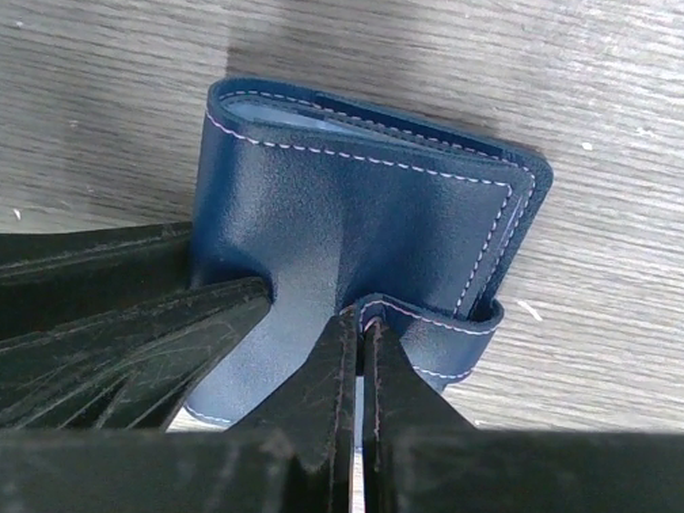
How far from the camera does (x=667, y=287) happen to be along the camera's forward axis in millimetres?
148

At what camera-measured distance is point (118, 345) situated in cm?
11.6

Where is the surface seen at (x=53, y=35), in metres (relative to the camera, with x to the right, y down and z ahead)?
(-0.060, -0.046, 0.125)

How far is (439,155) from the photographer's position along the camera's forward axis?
0.123 meters

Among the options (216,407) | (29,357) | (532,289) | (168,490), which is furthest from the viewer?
(216,407)

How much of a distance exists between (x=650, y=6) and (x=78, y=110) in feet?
0.398

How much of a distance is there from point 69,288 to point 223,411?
67mm

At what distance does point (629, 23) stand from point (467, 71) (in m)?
0.032

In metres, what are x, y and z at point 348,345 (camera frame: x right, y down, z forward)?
(0.001, 0.018, 0.121)

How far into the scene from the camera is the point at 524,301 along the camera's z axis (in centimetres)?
15.6

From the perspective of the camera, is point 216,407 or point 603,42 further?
point 216,407

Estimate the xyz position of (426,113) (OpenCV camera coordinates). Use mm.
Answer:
(19, -31, 127)

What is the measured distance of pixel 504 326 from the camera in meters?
0.162

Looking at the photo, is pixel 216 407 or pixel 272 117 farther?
pixel 216 407

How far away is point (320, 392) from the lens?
0.310 feet

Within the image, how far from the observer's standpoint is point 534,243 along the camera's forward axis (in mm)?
144

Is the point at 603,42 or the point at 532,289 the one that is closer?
the point at 603,42

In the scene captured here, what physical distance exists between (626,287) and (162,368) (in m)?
0.116

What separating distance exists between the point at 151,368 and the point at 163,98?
5.8 cm

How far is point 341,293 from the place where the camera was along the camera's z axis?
14.6 centimetres

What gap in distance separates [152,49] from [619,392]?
0.159 m

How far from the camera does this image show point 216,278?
146 millimetres

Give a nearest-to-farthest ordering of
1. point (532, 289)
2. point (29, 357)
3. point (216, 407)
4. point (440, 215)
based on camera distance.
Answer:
point (29, 357) < point (440, 215) < point (532, 289) < point (216, 407)
